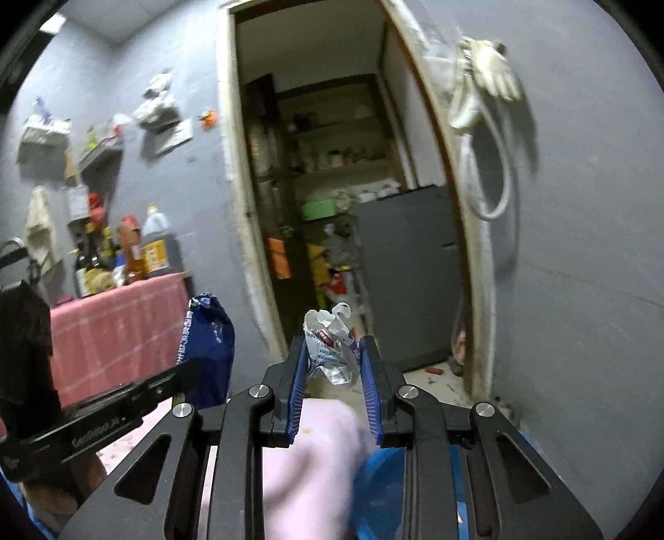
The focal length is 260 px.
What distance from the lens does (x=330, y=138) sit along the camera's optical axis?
187.2cm

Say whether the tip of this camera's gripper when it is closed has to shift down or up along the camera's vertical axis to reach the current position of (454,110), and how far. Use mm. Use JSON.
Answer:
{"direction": "up", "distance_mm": 491}

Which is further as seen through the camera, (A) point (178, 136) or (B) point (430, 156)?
(B) point (430, 156)

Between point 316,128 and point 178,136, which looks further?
point 316,128

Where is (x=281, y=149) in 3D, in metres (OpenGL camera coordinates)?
(-0.314, 0.827, -1.495)

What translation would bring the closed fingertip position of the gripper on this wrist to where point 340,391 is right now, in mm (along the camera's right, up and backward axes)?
(56, -533, -1056)

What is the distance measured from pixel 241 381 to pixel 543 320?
101.3 cm

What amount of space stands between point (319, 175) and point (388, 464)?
195.5 cm

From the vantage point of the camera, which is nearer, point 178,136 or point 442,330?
point 178,136

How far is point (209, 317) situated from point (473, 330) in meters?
0.873

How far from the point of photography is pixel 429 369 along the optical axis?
1150 millimetres

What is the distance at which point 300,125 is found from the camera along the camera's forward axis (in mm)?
1851

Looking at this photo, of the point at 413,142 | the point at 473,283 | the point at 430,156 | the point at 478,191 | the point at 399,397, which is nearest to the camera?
the point at 399,397

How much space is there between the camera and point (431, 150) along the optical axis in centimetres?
124.1

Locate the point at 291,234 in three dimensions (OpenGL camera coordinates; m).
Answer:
(-0.237, 0.268, -1.566)

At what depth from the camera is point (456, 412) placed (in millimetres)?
67

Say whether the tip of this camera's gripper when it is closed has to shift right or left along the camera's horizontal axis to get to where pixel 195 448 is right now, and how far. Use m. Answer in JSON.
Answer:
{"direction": "left", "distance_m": 0.042}

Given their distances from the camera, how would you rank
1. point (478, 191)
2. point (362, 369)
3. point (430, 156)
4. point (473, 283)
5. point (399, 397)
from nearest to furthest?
1. point (399, 397)
2. point (362, 369)
3. point (478, 191)
4. point (473, 283)
5. point (430, 156)

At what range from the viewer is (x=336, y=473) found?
226 mm

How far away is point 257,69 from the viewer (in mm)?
1370

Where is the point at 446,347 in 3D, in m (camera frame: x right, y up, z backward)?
(0.579, -0.348, -1.140)

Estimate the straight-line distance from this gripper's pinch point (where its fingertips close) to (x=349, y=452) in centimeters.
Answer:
23.6

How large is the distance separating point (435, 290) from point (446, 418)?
1122mm

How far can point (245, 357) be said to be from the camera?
81.6 centimetres

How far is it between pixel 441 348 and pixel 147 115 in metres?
1.617

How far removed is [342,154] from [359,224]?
44.20 inches

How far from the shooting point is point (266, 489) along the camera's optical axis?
19.8 cm
